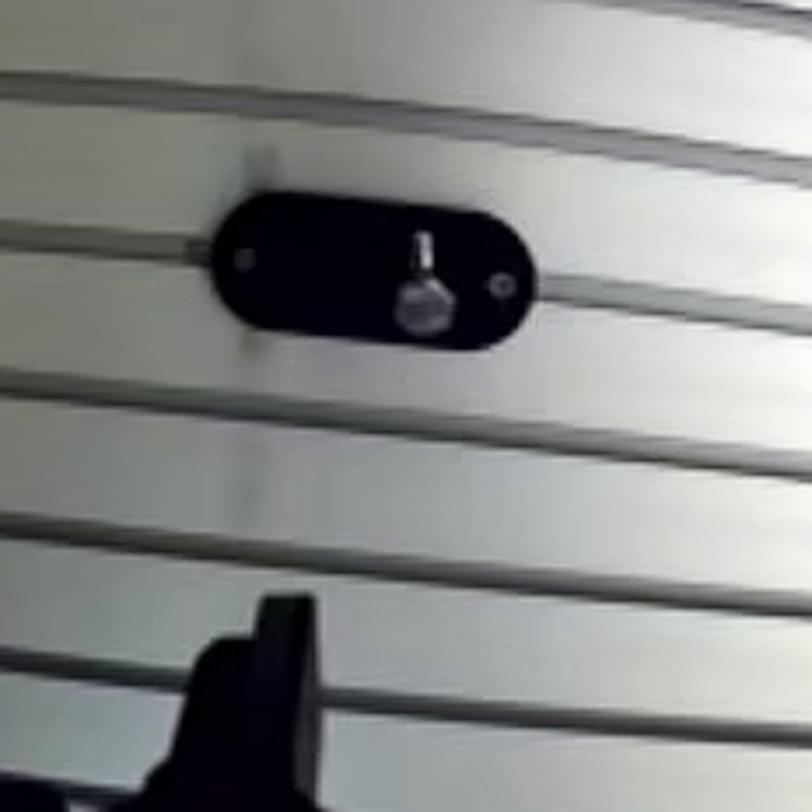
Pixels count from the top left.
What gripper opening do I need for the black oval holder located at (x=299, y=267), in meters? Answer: 0.046 meters
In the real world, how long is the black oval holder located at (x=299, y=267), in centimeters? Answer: 10.7 centimeters
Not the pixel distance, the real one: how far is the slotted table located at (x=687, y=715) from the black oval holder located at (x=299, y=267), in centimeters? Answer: 21.0 centimeters
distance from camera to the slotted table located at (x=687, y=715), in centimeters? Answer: 47.3 centimeters
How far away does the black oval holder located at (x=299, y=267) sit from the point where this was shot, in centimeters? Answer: 42.2 centimeters
